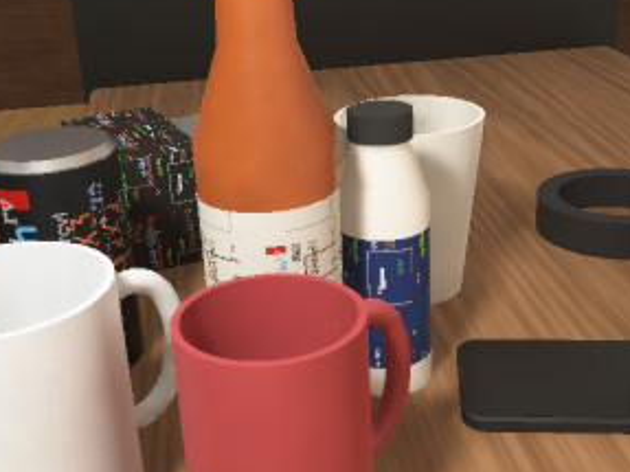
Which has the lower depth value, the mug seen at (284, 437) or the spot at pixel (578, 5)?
The mug seen at (284, 437) is the nearer one.
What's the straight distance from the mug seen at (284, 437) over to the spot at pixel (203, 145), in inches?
About 5.1 in apart.
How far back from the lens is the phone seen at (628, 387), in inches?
Around 17.5 in.
